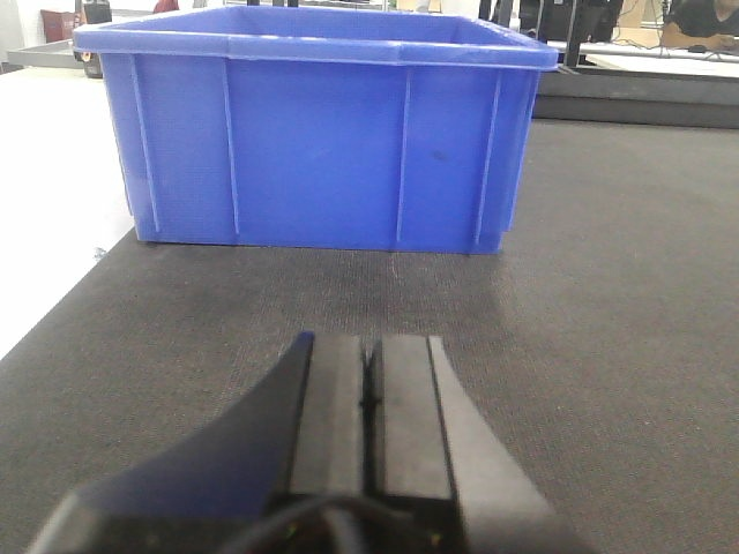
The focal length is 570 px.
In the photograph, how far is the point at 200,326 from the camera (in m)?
0.376

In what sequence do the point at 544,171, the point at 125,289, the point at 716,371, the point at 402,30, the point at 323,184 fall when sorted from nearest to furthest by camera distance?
the point at 716,371 < the point at 125,289 < the point at 323,184 < the point at 544,171 < the point at 402,30

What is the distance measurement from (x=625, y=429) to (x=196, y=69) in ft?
1.191

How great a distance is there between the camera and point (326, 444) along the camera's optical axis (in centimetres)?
7.8

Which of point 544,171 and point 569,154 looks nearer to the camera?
point 544,171

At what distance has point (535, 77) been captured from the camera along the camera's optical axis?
42.7cm

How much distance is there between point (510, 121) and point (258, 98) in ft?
0.635

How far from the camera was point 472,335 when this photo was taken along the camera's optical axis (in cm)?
37.8

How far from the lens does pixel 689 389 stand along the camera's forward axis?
336 millimetres

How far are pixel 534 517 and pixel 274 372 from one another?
0.166 feet

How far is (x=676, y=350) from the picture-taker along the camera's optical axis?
0.373 m

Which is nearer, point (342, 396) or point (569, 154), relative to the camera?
point (342, 396)

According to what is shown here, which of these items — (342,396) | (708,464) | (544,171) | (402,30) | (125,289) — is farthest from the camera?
(402,30)

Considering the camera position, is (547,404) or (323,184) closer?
(547,404)

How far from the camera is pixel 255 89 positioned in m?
0.427

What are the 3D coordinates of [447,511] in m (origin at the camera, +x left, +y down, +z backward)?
(-0.011, 0.032, -0.071)

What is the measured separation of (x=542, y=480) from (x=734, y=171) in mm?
693

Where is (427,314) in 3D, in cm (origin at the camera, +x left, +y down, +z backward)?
(-5.1, 4.4, -40.1)

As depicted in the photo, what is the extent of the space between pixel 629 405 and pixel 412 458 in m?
0.285

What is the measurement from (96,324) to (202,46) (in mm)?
204

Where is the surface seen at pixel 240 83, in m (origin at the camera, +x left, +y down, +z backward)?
(0.085, -0.125, -0.425)

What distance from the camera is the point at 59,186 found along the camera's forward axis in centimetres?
67.2

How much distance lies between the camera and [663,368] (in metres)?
0.353
